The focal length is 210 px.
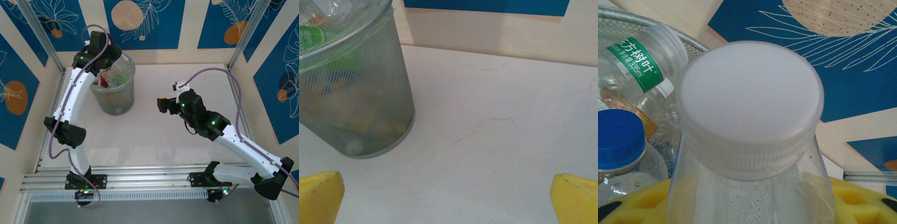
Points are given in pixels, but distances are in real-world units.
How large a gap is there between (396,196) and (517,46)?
0.49 meters

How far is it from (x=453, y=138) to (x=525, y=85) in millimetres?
235

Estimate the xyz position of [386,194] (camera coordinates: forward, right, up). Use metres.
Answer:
(0.399, -0.119, -0.158)

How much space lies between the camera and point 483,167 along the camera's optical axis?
415mm

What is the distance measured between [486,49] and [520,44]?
9.9 centimetres

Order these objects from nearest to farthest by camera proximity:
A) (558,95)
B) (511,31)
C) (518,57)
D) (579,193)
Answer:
1. (579,193)
2. (558,95)
3. (511,31)
4. (518,57)

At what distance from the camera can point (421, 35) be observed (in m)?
0.66

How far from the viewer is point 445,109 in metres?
0.51

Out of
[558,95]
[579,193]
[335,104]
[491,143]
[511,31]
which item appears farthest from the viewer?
[511,31]

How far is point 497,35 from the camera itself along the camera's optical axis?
0.58 meters

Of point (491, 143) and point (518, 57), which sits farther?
point (518, 57)

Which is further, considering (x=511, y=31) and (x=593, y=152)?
(x=511, y=31)

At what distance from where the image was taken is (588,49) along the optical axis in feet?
1.73

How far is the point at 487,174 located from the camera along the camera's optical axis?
40.6 centimetres

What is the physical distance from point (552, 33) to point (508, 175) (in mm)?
371

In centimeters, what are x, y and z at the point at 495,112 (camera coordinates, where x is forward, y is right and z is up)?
(49.2, 11.0, -0.2)

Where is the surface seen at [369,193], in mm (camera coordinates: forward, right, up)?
(403, -153, -157)

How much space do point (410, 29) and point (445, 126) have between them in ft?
1.17

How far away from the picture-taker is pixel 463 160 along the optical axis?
0.43 m

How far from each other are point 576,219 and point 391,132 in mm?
372

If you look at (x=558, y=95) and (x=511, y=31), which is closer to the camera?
(x=558, y=95)

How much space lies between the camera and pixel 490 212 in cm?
36.4

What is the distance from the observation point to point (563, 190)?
0.09m
